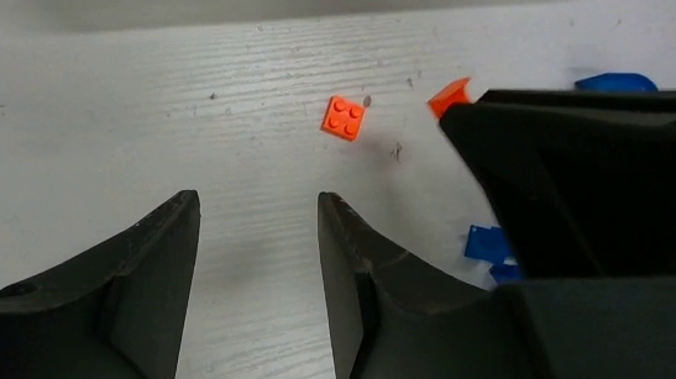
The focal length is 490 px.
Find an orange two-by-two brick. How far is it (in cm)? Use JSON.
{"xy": [344, 117], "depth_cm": 21.6}
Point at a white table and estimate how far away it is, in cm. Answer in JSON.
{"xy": [33, 117], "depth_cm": 18.7}
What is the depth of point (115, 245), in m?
0.099
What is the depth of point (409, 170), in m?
0.224
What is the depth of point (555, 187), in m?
0.138
